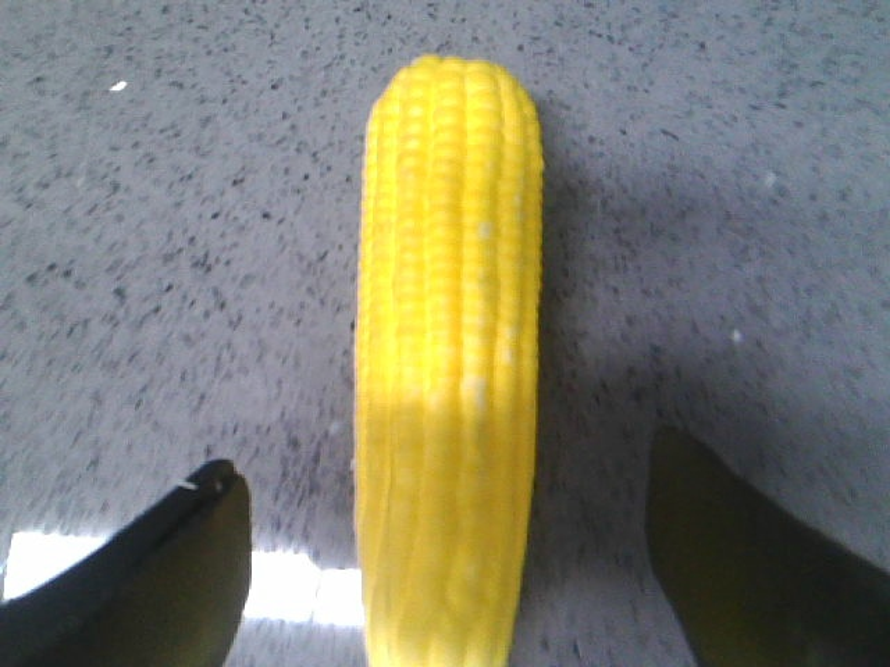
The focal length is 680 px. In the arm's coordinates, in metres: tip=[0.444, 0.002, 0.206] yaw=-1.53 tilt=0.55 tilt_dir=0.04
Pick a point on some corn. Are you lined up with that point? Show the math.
Corn: pixel (449, 264)
Where the gripper would land: (457, 490)
Gap right in the picture ≈ -0.001 m
Gap up in the picture ≈ 0.053 m
Picture right, in the arm's axes = (cos(yaw), sin(yaw)) = (cos(-1.53), sin(-1.53)) = (0.041, -0.999)
Picture up, in the arm's axes = (-sin(yaw), cos(yaw)) = (0.999, 0.041)
Move = gap right · picture right + gap up · picture up = -0.001 · (0.041, -0.999) + 0.053 · (0.999, 0.041) = (0.053, 0.003) m
Target = tip + move = (0.444, 0.002) + (0.053, 0.003) = (0.497, 0.005) m
Length of the move = √(0.053² + 0.003²) = 0.053 m
Lined up (within 0.02 m)? 0.053 ≥ 0.02, so no
